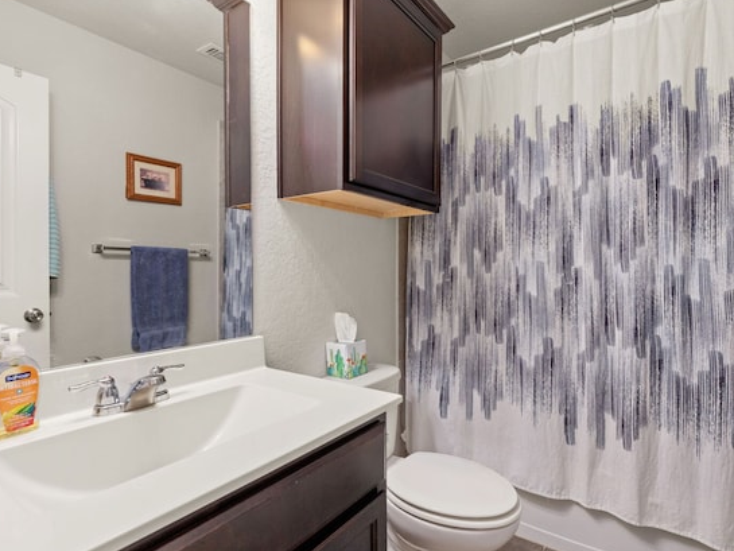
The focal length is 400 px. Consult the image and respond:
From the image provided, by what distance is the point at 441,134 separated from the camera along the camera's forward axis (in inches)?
67.5

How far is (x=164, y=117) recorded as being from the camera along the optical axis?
1.10 metres

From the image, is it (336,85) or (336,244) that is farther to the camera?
(336,244)

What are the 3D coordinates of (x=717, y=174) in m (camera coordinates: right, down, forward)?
(1.18, -0.34, 1.27)

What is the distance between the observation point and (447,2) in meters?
1.77

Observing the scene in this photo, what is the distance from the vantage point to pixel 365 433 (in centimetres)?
90

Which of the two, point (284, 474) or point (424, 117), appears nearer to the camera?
point (284, 474)

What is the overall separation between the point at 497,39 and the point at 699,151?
1180mm

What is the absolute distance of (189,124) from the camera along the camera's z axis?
116 centimetres

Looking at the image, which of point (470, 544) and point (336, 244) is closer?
point (470, 544)

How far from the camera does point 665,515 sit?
53.6 inches

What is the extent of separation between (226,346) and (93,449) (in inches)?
16.8

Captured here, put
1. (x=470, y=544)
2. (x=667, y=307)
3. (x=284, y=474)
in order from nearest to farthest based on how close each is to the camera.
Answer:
(x=284, y=474) → (x=470, y=544) → (x=667, y=307)

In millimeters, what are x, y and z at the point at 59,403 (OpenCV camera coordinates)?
(-665, 279, 895)

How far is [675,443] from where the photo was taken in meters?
1.34

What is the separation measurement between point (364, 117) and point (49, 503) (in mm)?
1137

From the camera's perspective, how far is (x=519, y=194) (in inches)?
65.4

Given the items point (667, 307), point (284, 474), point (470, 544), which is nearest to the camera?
point (284, 474)

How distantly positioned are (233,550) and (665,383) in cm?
148

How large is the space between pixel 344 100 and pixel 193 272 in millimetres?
674

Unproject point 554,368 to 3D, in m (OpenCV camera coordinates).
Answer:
(0.77, 0.38, 1.58)

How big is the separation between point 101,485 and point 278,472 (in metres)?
0.38

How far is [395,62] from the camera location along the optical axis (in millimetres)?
1366
